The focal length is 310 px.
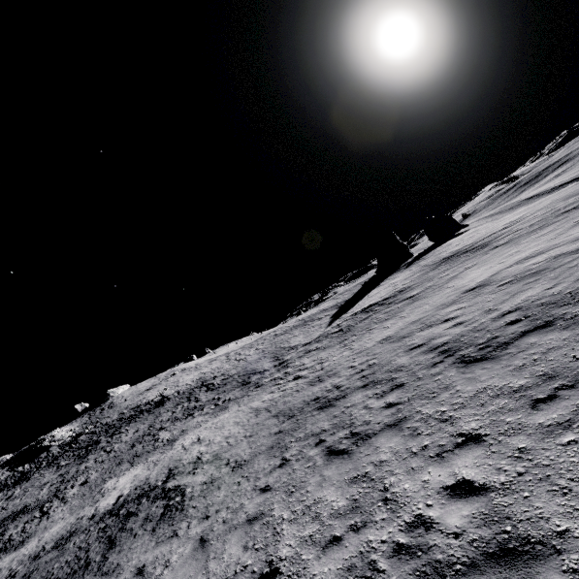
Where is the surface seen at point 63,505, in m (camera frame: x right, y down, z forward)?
(-17.67, 16.99, 23.94)

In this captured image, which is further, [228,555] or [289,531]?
[228,555]

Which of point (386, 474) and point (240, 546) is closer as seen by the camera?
point (386, 474)

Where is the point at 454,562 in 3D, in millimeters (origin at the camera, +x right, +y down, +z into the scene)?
(1905, 3161, 3534)

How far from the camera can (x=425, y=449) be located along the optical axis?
5.77m

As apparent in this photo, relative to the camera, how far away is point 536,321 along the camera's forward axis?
7.74 m

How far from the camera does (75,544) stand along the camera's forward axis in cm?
1408

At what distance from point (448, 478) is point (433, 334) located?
8.04 meters

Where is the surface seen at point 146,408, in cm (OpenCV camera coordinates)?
(-2059, 1738, 4448)

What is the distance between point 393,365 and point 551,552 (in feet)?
28.3

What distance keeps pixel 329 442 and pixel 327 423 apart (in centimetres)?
151

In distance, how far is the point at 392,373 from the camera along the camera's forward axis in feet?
35.2

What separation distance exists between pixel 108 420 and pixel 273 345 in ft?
102

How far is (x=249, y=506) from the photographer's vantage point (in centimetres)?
806

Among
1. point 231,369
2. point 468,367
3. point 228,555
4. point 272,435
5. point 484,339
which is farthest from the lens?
point 231,369

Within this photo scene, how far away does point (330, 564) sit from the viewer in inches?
182

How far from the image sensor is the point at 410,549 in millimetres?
4029

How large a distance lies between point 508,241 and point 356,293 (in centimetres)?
3080

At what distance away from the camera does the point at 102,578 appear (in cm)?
947

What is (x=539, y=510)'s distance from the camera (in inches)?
137

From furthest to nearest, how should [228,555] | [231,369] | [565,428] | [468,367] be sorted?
[231,369], [468,367], [228,555], [565,428]

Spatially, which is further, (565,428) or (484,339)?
(484,339)

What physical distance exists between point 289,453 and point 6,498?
157 feet
